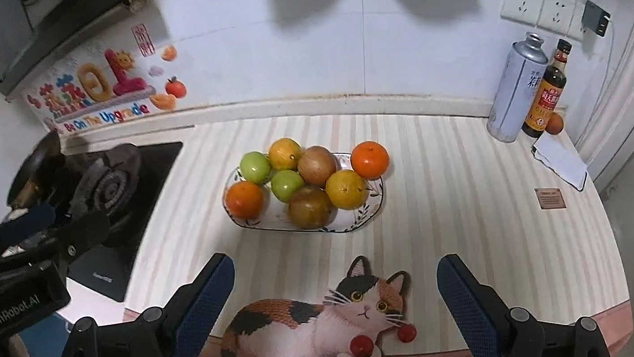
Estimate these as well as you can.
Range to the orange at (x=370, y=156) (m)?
Approximately 0.43 meters.
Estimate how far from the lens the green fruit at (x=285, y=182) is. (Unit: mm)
About 437 millimeters.
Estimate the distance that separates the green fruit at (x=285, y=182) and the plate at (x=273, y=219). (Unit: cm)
They're about 7 centimeters apart.
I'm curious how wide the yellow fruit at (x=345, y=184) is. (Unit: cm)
My estimate is 6 centimeters.
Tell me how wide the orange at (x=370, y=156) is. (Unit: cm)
About 6 centimeters, judging by the image.
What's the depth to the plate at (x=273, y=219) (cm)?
I'd say 45 centimeters.
